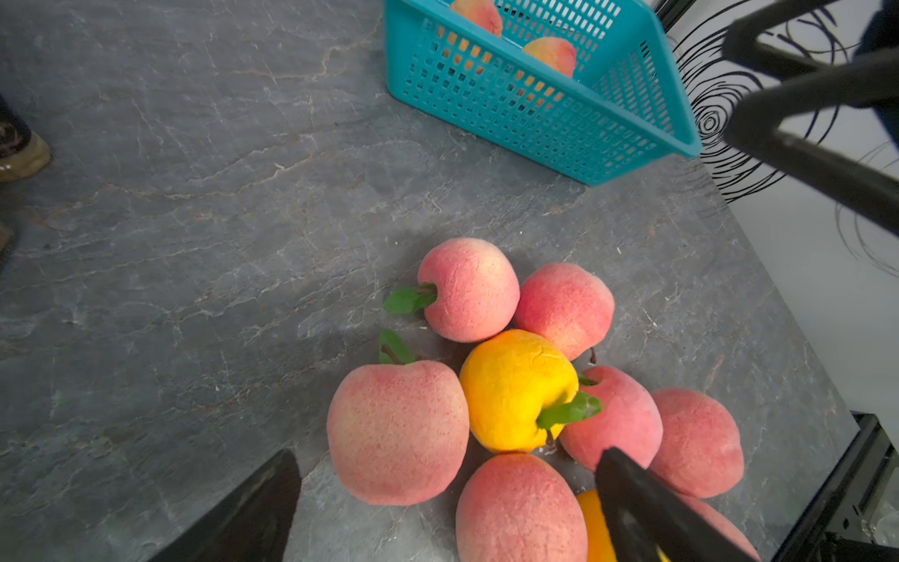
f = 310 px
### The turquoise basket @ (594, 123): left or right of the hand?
right

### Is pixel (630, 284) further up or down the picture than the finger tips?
up

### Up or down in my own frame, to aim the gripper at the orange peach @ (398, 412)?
down

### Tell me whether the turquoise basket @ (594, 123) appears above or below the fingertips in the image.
above

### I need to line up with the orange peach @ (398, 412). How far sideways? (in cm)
2.4 cm left

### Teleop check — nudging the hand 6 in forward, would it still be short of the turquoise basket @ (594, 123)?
yes

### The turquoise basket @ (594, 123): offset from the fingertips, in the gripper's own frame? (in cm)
14.3 cm right, 8.1 cm up, 27.4 cm forward

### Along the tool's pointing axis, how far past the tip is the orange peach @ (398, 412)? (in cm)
4.9 cm

